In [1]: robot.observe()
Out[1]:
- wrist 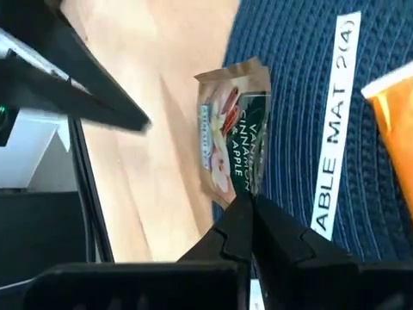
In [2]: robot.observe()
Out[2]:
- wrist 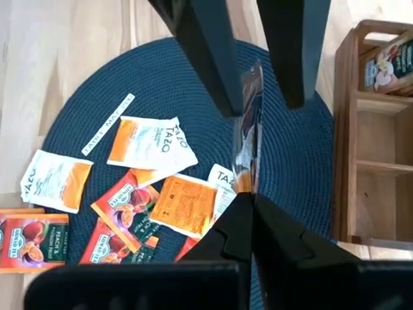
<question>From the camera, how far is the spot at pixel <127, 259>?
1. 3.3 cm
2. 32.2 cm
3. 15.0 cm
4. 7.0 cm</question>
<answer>2</answer>
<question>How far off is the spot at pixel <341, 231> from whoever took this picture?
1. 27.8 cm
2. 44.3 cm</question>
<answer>1</answer>
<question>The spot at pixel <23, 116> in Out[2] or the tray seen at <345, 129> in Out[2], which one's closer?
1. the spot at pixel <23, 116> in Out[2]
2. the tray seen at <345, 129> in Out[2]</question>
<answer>2</answer>
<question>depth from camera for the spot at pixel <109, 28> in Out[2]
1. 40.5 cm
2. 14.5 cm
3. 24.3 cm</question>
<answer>1</answer>
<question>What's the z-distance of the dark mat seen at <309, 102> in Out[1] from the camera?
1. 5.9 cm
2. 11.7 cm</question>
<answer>2</answer>
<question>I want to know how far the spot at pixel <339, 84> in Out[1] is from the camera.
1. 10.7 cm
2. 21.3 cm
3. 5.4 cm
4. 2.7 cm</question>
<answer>1</answer>
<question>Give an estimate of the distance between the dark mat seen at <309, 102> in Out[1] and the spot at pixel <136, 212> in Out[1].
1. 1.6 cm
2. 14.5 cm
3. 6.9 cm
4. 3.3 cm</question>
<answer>2</answer>
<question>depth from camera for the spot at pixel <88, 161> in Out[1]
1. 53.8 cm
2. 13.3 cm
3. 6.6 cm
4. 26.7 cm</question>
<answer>4</answer>
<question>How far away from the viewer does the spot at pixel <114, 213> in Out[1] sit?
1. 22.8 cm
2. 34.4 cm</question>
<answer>1</answer>
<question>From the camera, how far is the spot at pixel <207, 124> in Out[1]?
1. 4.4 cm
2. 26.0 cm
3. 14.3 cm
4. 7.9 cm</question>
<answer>3</answer>
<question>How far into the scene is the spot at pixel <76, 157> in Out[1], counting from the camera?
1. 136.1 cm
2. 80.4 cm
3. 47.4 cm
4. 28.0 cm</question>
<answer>4</answer>
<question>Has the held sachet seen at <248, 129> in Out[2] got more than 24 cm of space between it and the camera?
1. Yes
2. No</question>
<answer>2</answer>
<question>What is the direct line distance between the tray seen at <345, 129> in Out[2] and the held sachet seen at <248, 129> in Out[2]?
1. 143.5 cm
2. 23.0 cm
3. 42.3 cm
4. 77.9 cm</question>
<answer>2</answer>
